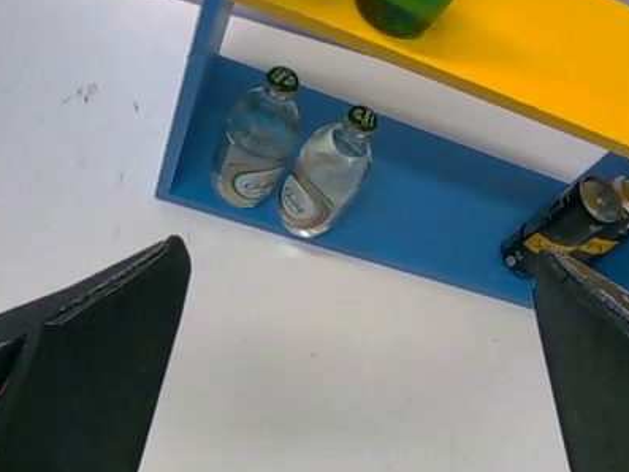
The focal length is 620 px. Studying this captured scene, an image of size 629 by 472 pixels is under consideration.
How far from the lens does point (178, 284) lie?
0.150 meters

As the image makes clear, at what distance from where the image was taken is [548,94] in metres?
0.450

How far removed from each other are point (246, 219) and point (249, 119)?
126 mm

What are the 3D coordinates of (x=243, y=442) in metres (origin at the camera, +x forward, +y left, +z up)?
(0.537, 0.057, -0.170)

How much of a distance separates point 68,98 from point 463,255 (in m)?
0.443

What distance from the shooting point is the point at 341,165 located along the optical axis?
1.758 ft

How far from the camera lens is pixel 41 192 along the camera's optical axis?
582 millimetres

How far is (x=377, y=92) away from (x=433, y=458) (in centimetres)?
43.6

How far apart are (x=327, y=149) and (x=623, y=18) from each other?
308 millimetres

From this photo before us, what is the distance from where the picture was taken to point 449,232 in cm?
69.9

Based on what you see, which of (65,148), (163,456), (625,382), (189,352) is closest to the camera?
(625,382)

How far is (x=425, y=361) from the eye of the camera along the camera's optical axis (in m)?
0.624

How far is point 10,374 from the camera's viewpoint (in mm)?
88

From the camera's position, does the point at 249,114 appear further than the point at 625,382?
Yes

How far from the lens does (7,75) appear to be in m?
0.625

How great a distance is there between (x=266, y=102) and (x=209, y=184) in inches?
5.39

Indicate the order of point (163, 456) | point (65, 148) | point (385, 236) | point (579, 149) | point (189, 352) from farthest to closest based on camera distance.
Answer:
point (579, 149) → point (385, 236) → point (65, 148) → point (189, 352) → point (163, 456)

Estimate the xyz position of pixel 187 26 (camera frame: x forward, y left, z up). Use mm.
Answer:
(727, 147, 246)

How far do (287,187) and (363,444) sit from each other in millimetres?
243

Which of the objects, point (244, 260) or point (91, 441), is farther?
point (244, 260)

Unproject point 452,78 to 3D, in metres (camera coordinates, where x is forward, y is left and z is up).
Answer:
(0.428, -0.098, 0.112)

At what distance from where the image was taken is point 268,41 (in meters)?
0.758

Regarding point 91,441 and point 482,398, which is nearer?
point 91,441
